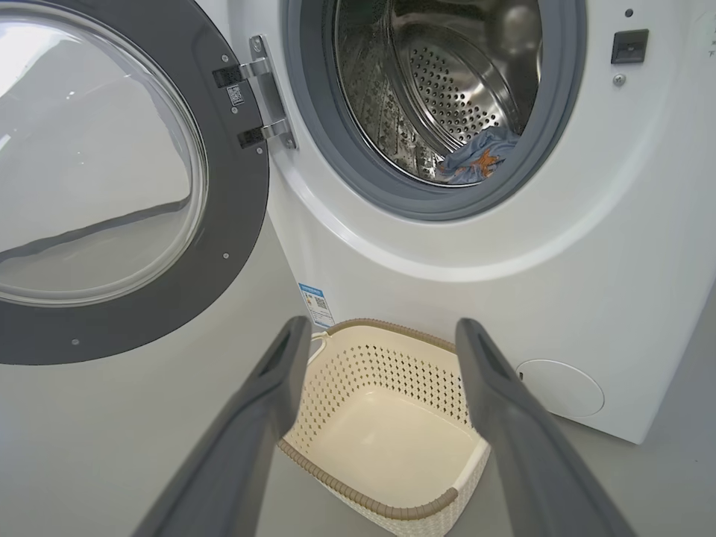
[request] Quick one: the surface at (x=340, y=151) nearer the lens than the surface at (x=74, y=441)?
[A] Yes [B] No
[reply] [A] Yes
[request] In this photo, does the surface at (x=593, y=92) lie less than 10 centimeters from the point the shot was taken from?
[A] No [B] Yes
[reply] [A] No
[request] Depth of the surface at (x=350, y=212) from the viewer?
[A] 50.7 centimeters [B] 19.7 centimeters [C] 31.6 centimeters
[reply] [A] 50.7 centimeters
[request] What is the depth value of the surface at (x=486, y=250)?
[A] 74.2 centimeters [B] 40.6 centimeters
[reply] [B] 40.6 centimeters
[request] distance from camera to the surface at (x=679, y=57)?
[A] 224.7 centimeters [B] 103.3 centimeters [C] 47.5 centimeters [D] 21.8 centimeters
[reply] [D] 21.8 centimeters
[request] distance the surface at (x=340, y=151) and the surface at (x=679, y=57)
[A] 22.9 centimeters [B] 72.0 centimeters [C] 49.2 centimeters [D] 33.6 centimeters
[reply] [D] 33.6 centimeters
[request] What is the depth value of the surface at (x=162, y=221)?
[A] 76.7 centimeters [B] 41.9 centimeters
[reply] [B] 41.9 centimeters
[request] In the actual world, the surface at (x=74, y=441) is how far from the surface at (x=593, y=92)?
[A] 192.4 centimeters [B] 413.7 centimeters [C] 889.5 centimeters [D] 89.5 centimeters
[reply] [D] 89.5 centimeters
